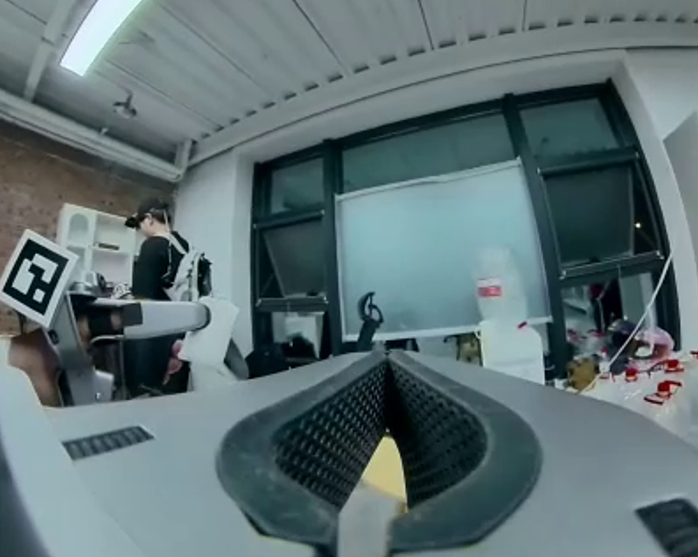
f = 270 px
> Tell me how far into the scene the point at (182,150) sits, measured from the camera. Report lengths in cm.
258.0 cm
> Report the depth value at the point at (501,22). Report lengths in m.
1.088 m
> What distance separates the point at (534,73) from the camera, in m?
1.247 m
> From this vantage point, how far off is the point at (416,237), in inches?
77.8 in
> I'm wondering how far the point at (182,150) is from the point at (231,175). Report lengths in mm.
796 mm
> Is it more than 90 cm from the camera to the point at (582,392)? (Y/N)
Y
